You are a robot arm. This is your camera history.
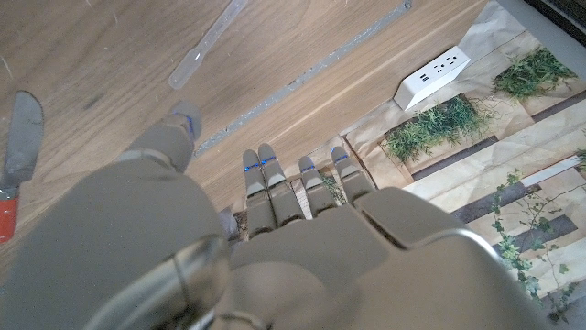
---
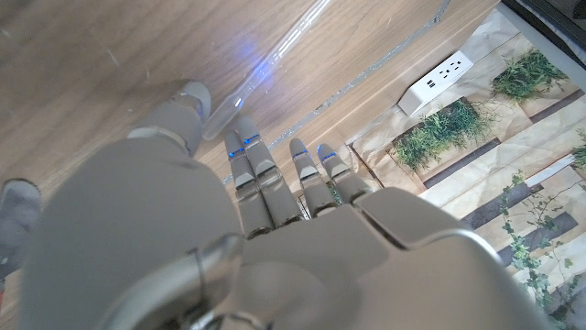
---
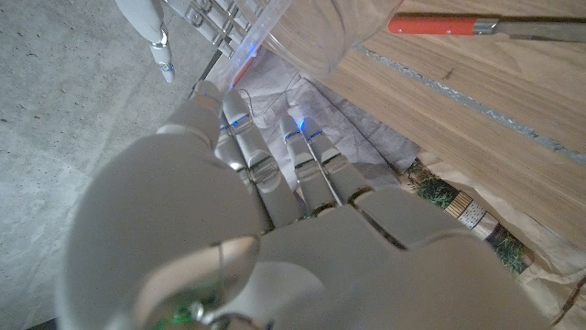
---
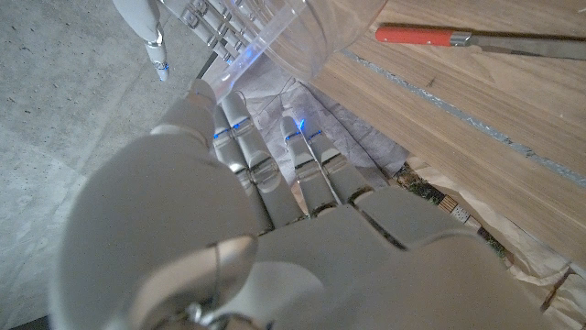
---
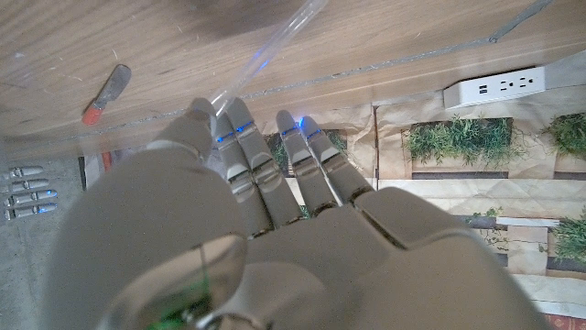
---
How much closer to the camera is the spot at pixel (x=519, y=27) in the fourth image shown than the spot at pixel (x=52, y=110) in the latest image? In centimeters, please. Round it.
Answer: 13cm.
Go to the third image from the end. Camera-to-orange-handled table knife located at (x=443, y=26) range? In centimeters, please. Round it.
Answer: Around 19cm.
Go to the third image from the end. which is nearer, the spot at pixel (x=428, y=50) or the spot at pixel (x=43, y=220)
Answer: The spot at pixel (x=428, y=50).
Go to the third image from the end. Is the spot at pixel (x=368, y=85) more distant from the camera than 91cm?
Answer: No.
